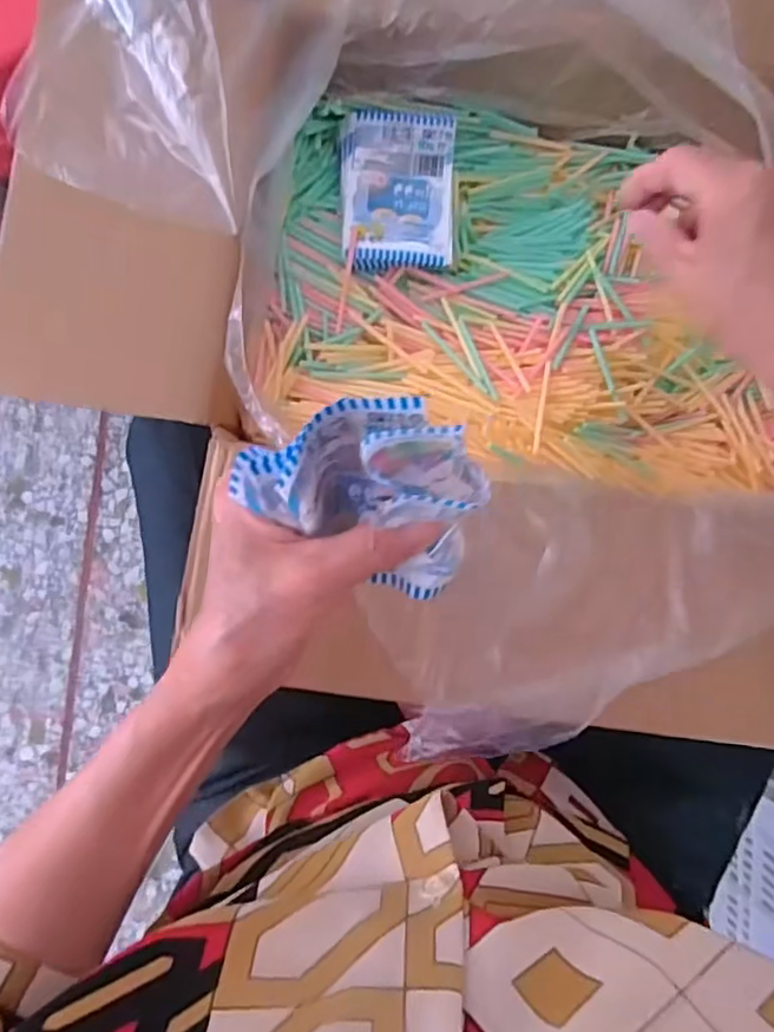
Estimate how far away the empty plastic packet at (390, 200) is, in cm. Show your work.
Edges: (397, 110), (397, 268)
Real span ≈ 10.5 cm
Apparent span = 268 - 110 = 158 px
Focal length ≈ 680 px
Depth = focal length * real span / apparent span = 680 * 10.5 / 158 = 45.2 cm
